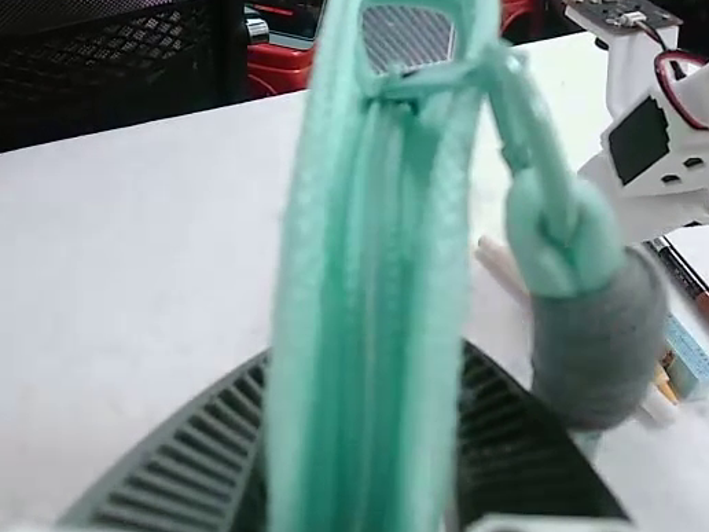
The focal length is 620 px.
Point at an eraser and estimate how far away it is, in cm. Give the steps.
Position in the image: (695, 375)
Endpoints: (667, 374), (700, 346)
Span in pixels = sqrt((700 - 667)^2 + (374 - 346)^2) = 43 px
Real span: about 2.2 cm
Depth = focal length * real span / span in pixels = 620 * 2.2 / 43 = 31.7 cm
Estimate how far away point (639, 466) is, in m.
0.281
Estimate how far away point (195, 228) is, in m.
0.397
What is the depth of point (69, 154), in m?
0.455
